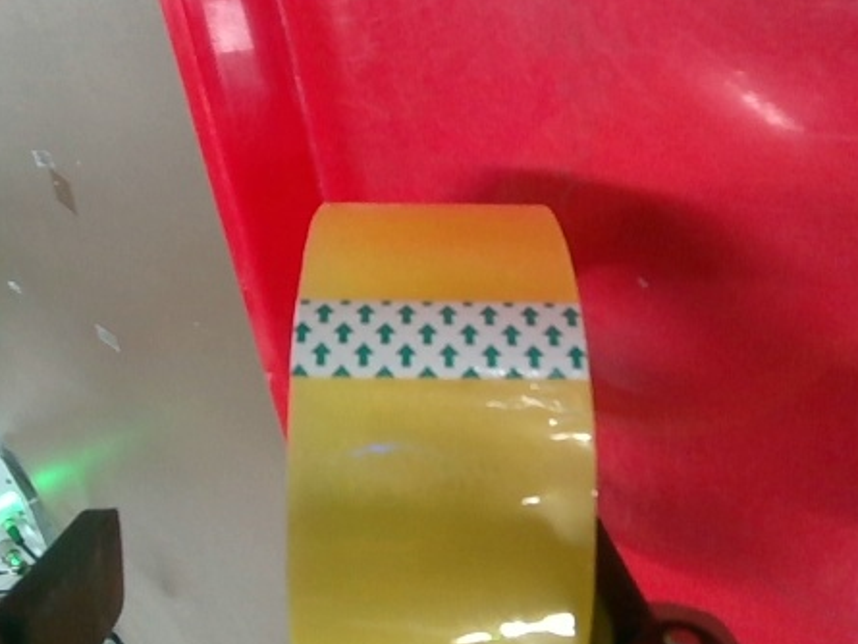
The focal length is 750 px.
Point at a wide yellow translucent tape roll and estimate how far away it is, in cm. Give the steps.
Pixel: (444, 467)
Edges: (288, 460), (594, 460)
Size in pixels = 594 − 288 = 306 px
Real size ≈ 4.9 cm
Depth = focal length × real size ÷ size in pixels = 750 × 4.9 ÷ 306 = 12.0 cm
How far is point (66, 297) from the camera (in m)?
0.558
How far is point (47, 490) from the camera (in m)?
0.986
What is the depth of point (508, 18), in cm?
17.9
